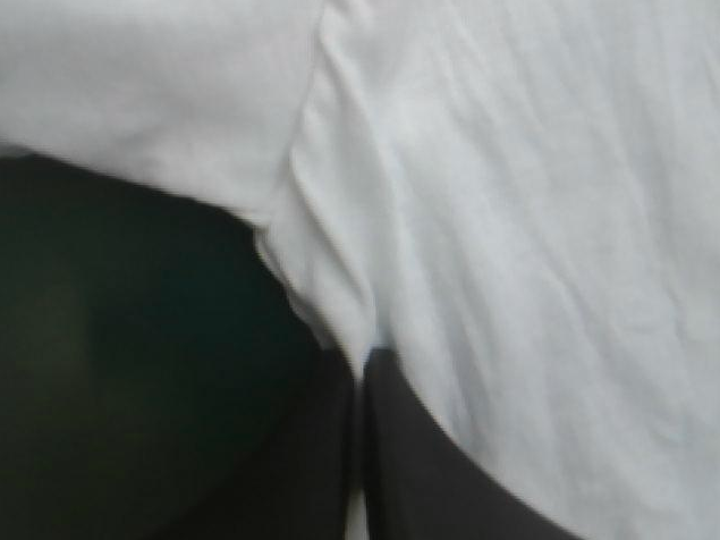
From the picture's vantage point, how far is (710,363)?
12.8 centimetres

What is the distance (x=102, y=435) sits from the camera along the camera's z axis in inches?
4.66

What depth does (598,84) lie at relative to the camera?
111mm

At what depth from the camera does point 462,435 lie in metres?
0.12

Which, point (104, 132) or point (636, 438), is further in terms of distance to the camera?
point (636, 438)

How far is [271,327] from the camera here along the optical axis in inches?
4.56

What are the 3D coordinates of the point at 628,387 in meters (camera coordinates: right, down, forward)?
(0.060, 0.026, 0.128)

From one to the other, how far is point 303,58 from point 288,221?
30mm

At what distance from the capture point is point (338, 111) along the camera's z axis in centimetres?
10.4

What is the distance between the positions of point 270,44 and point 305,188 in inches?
1.05

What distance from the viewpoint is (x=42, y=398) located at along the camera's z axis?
0.377 ft

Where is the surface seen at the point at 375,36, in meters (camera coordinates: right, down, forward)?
(0.003, -0.043, 0.102)

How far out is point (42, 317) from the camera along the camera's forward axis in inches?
4.36

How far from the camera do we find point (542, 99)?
11.1 cm

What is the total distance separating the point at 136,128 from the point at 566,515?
124 mm

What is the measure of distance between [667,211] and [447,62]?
0.06 m

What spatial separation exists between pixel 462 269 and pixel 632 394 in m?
0.05

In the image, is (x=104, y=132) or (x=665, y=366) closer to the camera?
(x=104, y=132)

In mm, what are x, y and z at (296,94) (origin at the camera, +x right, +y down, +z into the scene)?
(-12, -33, 103)

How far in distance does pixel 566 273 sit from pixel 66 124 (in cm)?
10.1
